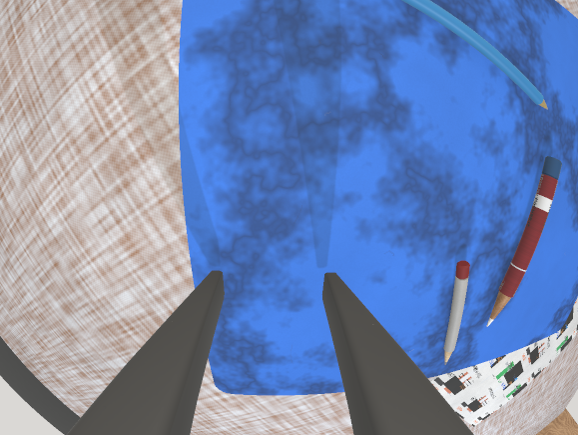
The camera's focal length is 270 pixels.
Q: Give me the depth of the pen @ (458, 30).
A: 9.4 centimeters
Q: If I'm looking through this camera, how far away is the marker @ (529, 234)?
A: 12.8 centimeters
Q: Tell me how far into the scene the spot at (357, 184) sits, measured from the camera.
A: 12.3 centimeters
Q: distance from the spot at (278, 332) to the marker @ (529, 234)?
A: 17.2 centimeters
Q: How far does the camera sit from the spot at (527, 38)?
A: 9.7 centimeters
